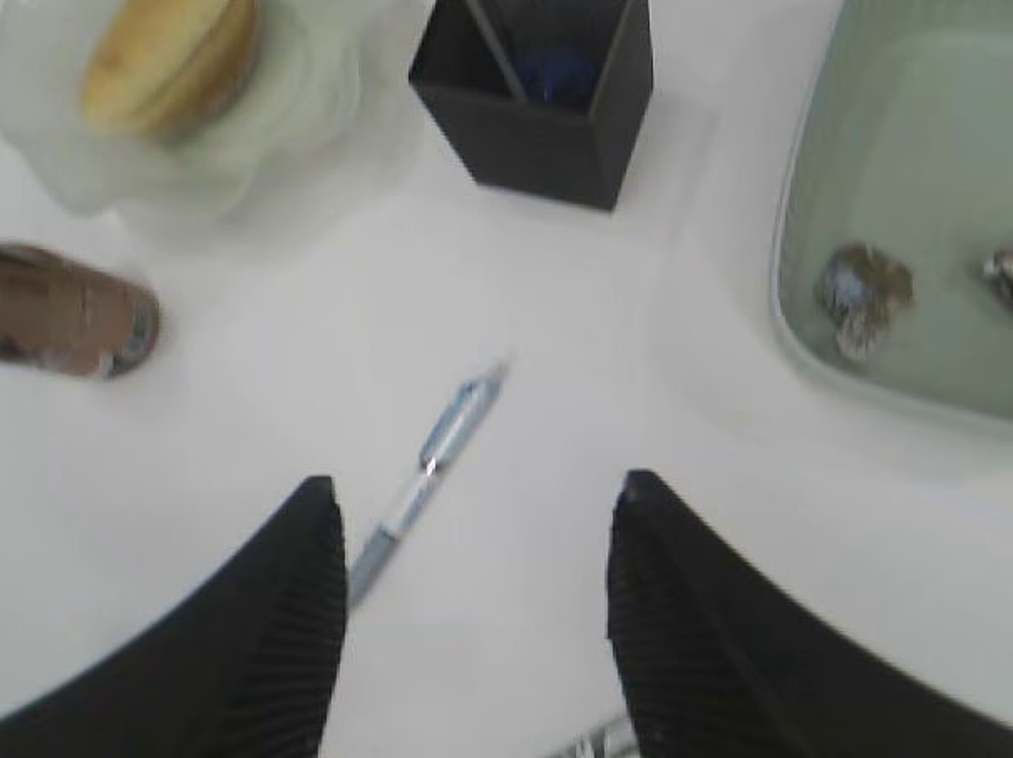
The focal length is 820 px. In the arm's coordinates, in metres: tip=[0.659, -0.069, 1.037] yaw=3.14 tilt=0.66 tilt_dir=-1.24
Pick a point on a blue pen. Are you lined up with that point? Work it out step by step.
Blue pen: at (474, 397)
Spot straight below the gripper: (605, 484)
Offset right in the picture ≈ -0.059 m
Offset up in the picture ≈ 0.041 m
Picture right, in the arm's axes = (cos(yaw), sin(yaw)) = (cos(3.14), sin(3.14)) = (-1.000, 0.002)
Picture up, in the arm's axes = (-sin(yaw), cos(yaw)) = (-0.002, -1.000)
Move = offset right × picture right + offset up × picture up = -0.059 × (-1.000, 0.002) + 0.041 × (-0.002, -1.000) = (0.059, -0.041) m
Goal = tip + move = (0.659, -0.069) + (0.059, -0.041) = (0.718, -0.110) m
Distance to move = √(0.059² + (-0.041)²) = 0.072 m
Lined up (within 0.02 m)? 0.072 ≥ 0.02, so no
